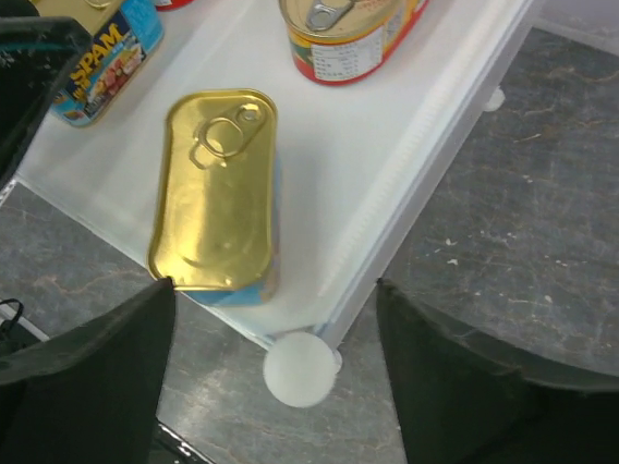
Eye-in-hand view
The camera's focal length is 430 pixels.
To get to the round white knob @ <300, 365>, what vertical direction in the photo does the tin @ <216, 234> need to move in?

down

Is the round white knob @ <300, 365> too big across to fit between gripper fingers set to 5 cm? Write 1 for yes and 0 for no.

0

